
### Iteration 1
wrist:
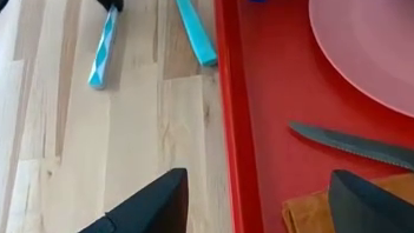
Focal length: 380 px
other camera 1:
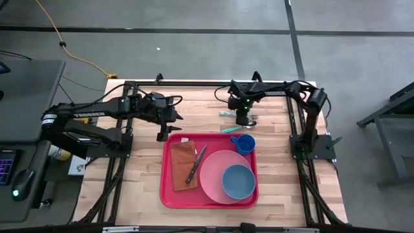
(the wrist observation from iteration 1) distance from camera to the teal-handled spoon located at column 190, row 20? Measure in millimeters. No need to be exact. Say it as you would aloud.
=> Three hundred ninety-one millimetres
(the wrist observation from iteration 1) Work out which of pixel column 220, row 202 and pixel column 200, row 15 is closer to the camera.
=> Pixel column 220, row 202

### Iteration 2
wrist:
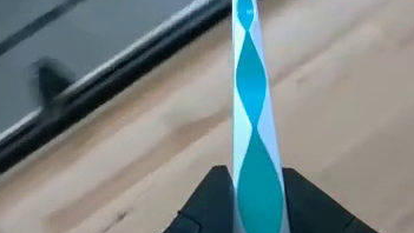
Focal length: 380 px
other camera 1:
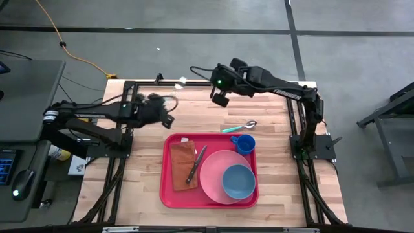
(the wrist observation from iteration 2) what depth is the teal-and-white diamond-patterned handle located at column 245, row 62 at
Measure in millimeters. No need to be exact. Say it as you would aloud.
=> One hundred twenty millimetres
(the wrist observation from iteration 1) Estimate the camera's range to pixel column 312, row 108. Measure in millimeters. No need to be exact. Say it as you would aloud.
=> Three hundred thirty-three millimetres
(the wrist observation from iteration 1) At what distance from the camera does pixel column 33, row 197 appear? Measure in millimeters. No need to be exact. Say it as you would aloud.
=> Three hundred forty-seven millimetres
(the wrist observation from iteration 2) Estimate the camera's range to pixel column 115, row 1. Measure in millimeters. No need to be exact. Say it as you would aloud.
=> One thousand seven hundred forty-four millimetres
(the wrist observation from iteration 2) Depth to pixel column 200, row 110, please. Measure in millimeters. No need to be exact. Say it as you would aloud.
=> Three hundred fifty-five millimetres
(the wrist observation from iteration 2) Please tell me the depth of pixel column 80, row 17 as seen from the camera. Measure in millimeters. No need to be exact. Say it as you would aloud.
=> One thousand seven hundred fifty-eight millimetres
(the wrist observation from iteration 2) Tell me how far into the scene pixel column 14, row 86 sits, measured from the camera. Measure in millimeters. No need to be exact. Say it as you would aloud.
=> One thousand six hundred sixty-eight millimetres
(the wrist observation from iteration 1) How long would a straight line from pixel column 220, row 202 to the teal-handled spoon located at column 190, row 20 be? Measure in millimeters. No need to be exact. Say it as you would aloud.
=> One hundred eighty-eight millimetres
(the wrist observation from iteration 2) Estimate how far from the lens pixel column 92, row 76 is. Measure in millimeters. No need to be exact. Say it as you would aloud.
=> Three hundred ninety-three millimetres
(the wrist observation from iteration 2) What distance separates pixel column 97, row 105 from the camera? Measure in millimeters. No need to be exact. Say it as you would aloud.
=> Three hundred eighty-six millimetres
